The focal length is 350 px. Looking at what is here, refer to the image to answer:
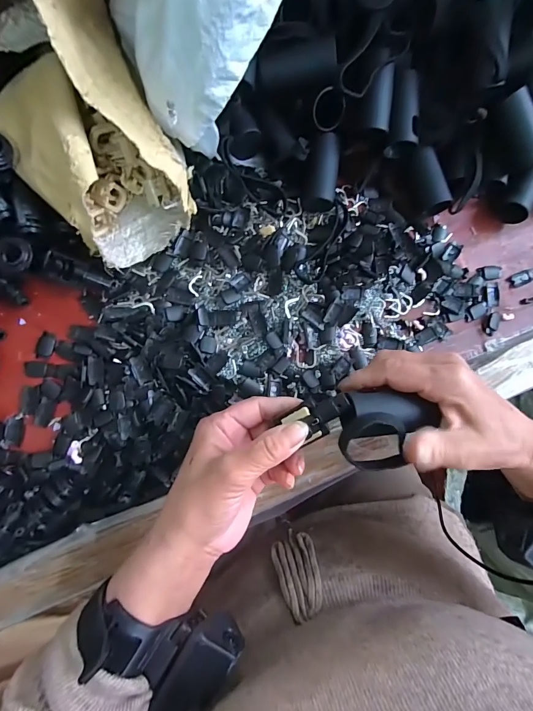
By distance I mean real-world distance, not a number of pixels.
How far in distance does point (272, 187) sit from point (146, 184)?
111 millimetres

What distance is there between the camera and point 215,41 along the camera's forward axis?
212 mm

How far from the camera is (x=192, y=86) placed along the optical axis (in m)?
0.238

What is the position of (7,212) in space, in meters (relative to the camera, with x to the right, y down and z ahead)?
(-0.202, -0.111, 0.275)

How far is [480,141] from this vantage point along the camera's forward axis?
32.1cm

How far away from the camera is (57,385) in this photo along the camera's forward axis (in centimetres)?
31.1

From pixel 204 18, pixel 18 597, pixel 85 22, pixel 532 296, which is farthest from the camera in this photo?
pixel 532 296

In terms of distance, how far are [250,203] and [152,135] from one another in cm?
9.7

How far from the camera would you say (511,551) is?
0.237 metres

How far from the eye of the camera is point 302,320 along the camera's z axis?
0.323 metres

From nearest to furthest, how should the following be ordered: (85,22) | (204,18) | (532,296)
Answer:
(204,18)
(85,22)
(532,296)

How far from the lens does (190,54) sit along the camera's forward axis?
8.68 inches

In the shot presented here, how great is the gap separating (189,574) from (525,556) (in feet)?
0.708

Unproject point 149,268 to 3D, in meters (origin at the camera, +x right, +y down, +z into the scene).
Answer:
(-0.107, -0.080, 0.323)

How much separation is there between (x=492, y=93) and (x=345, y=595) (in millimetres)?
444

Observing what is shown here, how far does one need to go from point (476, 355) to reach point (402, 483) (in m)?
0.174

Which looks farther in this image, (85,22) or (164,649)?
(85,22)

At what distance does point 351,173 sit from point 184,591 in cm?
36.9

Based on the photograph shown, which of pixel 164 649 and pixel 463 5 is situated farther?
pixel 463 5

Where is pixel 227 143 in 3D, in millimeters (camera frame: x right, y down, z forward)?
(-33, -178, 298)

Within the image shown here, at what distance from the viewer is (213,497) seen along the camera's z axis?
199 mm

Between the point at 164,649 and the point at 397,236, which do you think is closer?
the point at 164,649

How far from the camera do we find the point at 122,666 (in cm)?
19.9
